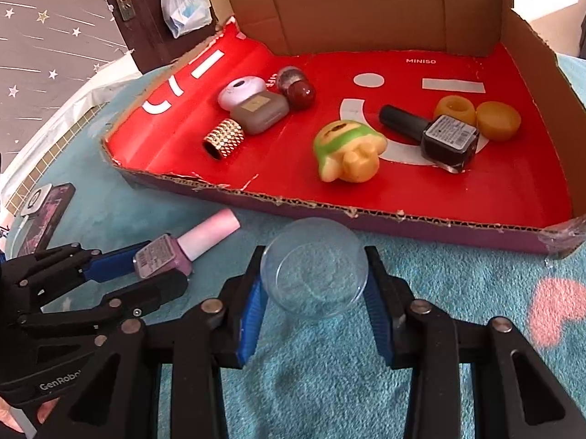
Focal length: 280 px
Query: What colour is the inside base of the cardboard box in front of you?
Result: Red with white markings
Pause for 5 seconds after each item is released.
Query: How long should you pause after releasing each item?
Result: 5 seconds
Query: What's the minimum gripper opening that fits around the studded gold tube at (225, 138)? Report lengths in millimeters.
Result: approx. 36mm
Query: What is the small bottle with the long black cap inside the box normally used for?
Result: It is normally used for painting fingernails or toenails.
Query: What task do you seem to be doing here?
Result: Sorting small items into a box
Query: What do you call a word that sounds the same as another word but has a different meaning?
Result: It is called a homophone.
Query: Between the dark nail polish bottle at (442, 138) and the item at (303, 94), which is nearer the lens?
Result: the dark nail polish bottle
